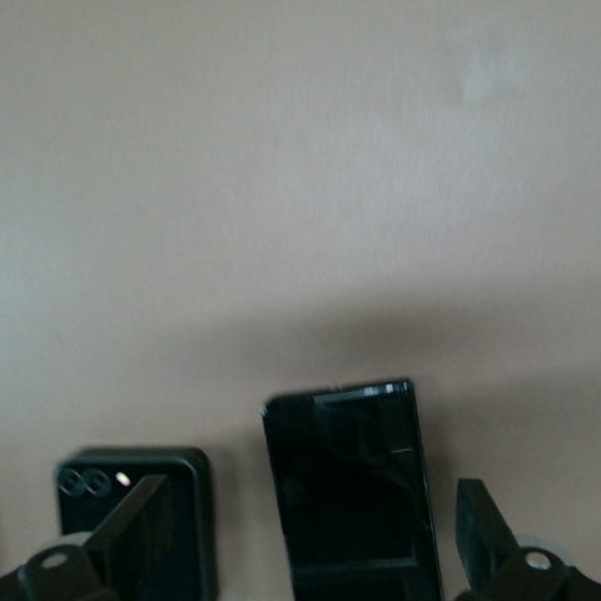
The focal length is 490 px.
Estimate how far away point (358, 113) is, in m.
0.213
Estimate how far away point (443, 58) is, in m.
0.208
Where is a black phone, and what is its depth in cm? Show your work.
Location: (346, 445)
Edges: (279, 509), (427, 488)
Size in pixels = sqrt((427 - 279)^2 + (509 - 488)^2) = 149 px
Physical size ≈ 6.8 cm
Depth = focal length * physical size / size in pixels = 490 * 6.8 / 149 = 22.4 cm
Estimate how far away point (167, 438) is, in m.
0.239
